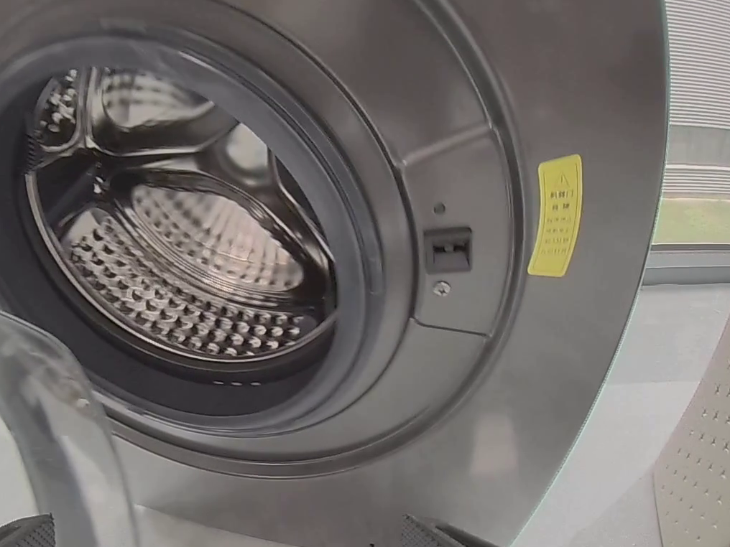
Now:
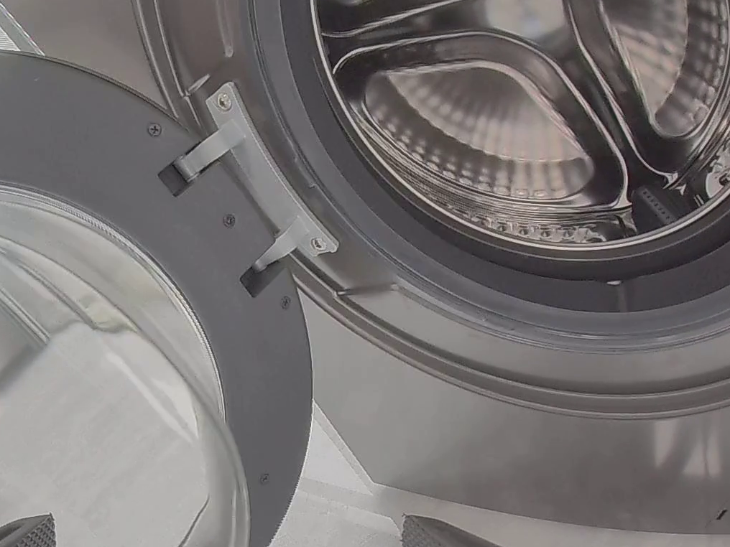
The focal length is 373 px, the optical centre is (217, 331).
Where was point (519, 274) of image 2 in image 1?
[157, 380]
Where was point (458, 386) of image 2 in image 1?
[140, 443]
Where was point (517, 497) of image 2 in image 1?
[225, 519]
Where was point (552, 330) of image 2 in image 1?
[172, 419]
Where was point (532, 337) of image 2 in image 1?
[163, 422]
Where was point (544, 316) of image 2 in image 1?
[166, 411]
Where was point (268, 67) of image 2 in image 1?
out of view
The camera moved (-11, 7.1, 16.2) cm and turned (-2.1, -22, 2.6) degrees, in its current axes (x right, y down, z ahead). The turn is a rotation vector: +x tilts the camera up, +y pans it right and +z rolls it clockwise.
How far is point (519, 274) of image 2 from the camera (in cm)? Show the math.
In image 1: (157, 380)
Lens distortion: too large to triangulate
Depth ≈ 19.9 cm
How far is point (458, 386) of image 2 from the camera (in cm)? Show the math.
In image 1: (140, 443)
Lens distortion: too large to triangulate
Depth ≈ 26.3 cm
